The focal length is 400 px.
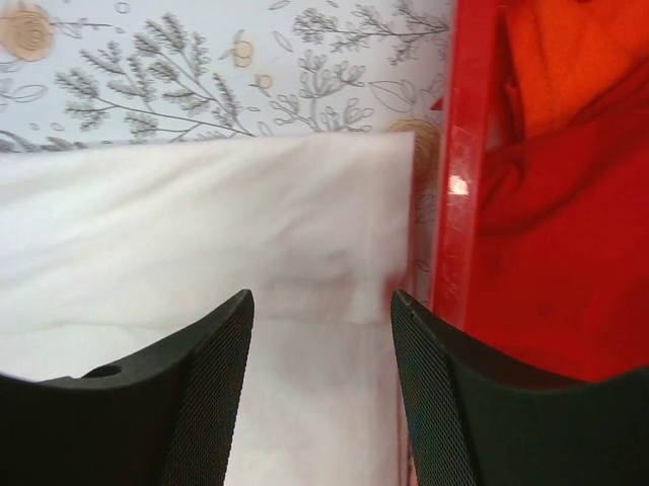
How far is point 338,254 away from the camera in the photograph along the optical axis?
22.5 centimetres

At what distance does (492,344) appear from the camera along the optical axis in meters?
0.196

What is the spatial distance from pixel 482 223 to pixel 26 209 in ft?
0.813

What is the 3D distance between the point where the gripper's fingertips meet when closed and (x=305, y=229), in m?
0.081

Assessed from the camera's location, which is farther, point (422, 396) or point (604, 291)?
point (604, 291)

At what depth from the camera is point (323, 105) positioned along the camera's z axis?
0.707ft

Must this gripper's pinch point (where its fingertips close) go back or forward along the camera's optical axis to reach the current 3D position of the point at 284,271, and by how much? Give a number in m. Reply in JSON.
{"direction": "forward", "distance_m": 0.078}

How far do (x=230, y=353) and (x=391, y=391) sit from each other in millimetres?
148

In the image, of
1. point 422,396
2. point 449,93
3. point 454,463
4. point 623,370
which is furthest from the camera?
point 623,370

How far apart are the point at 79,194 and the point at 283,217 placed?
0.118 meters

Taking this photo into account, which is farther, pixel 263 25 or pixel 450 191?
pixel 263 25

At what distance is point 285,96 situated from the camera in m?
0.215

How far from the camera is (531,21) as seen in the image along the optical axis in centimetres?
18.1

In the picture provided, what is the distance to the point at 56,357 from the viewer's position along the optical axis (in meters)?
0.239

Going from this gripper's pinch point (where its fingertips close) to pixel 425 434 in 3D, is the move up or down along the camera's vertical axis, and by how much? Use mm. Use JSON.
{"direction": "down", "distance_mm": 27}

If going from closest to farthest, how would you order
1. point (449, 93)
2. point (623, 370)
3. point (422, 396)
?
point (422, 396)
point (449, 93)
point (623, 370)

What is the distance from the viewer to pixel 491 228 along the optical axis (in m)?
0.174

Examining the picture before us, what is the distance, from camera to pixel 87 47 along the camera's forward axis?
0.707ft

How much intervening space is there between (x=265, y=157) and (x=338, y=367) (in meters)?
0.127

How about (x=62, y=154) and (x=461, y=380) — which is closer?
(x=461, y=380)

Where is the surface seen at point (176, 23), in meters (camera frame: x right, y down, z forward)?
(-0.080, -0.121, 0.212)

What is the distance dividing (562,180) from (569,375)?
9.4cm

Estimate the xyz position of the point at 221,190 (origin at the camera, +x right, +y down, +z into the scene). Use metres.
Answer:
(-0.058, -0.032, 0.223)

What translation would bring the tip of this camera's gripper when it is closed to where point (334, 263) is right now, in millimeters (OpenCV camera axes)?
(7, -10, 77)

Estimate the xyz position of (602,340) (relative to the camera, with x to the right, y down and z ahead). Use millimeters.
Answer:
(127, 43, 181)

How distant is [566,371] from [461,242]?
0.100 m

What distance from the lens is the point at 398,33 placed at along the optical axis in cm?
20.9
